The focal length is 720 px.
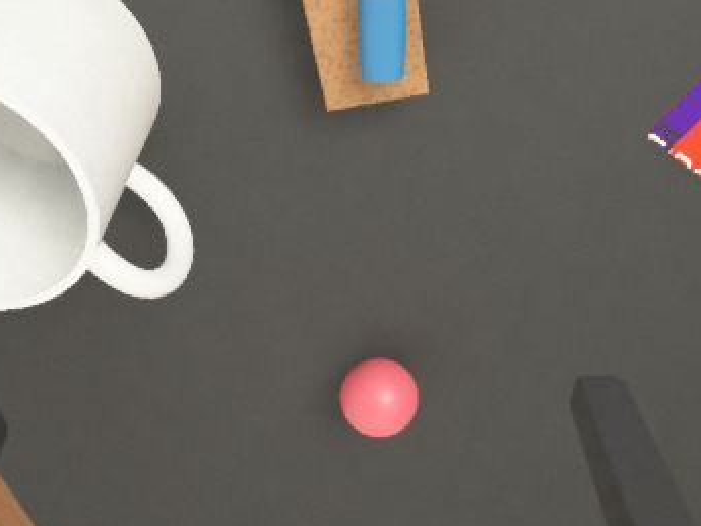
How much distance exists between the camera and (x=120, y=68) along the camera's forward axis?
9.60 inches

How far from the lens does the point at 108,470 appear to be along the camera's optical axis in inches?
17.13

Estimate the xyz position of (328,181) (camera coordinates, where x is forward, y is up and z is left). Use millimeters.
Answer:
(311, 35, 10)

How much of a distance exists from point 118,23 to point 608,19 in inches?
7.00

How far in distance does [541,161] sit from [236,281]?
5.94 inches

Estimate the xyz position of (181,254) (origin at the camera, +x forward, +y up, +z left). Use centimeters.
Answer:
(27.1, 0.3, 6.3)

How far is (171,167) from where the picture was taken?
307 millimetres

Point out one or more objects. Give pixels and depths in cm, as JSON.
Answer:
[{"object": "ball", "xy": [378, 397], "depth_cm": 34.7}, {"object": "plug", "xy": [383, 13], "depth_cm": 23.3}]

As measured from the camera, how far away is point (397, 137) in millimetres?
299

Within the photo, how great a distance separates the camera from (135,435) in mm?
415

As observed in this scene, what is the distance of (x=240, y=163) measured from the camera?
0.306 metres

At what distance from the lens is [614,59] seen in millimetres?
279

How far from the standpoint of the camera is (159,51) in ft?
0.907

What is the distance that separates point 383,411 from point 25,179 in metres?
0.189

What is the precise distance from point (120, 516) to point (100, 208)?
321mm
